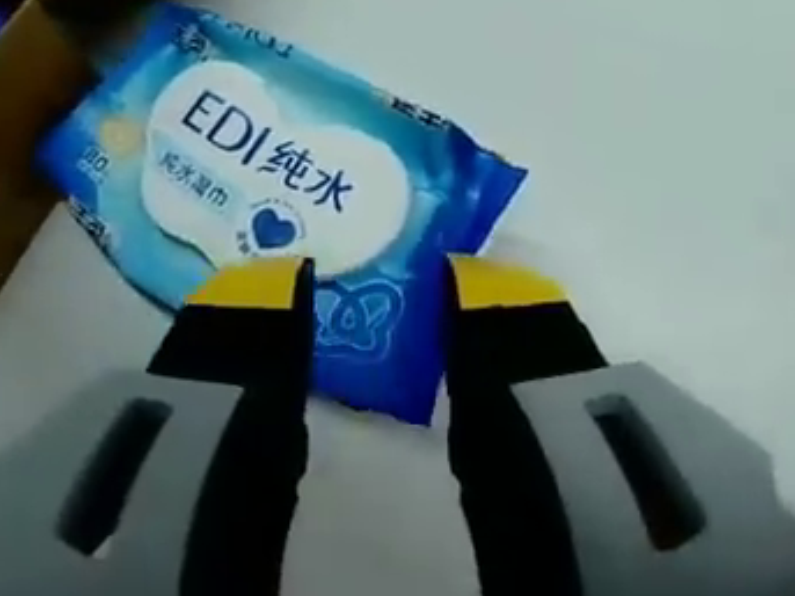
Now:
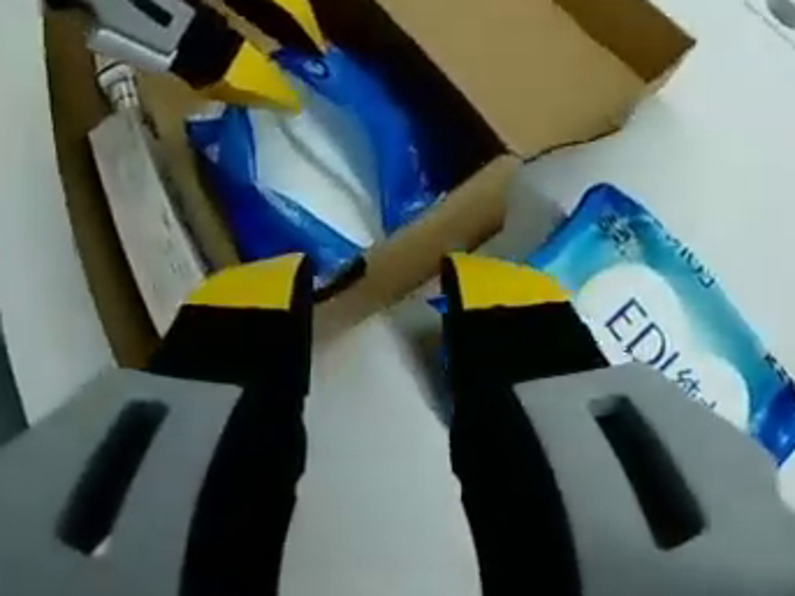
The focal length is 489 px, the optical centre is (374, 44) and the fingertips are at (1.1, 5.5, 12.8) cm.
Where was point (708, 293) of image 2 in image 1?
[291, 62]
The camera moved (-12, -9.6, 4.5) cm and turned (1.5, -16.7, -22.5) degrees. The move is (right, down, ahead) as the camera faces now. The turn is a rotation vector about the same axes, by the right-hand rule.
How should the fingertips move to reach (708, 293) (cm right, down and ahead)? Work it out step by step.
Same point in image 1: (291, 62)
Lens distortion: too large to triangulate
Depth: about 15.2 cm
Right of the camera: about 14.2 cm
Down from the camera: about 10.6 cm
Offset = (right, down, depth) - fingertips = (14.2, 10.6, 15.2) - (1.1, 5.5, 12.8) = (13.1, 5.1, 2.4) cm
Would the fingertips close on that exact spot? no
